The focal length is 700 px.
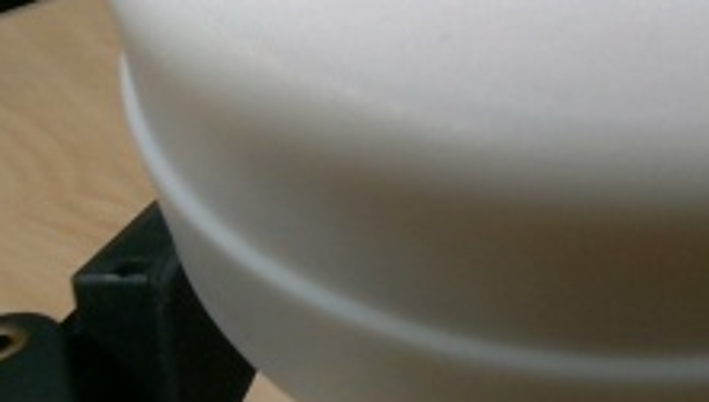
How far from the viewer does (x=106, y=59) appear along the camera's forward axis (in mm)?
448

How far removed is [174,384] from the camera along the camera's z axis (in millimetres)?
75

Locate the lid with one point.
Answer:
(608, 90)

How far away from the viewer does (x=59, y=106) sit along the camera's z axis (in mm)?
416

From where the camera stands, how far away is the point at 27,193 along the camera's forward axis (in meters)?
0.37

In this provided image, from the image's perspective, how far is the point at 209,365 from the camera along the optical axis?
81 mm

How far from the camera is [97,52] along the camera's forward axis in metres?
0.46

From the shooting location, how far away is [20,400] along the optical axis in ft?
0.21

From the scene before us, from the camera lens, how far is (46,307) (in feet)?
1.02
